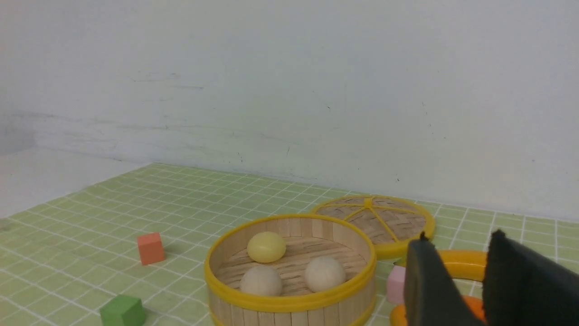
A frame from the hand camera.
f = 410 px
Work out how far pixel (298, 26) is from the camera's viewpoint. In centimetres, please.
Estimated at 82 cm.
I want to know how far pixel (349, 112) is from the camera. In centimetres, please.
Around 83 cm.
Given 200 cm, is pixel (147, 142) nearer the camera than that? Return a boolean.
true
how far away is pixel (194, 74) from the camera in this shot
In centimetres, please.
The depth is 100 cm.
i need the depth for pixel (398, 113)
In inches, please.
It's about 31 in away.
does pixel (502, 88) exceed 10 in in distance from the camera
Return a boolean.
true
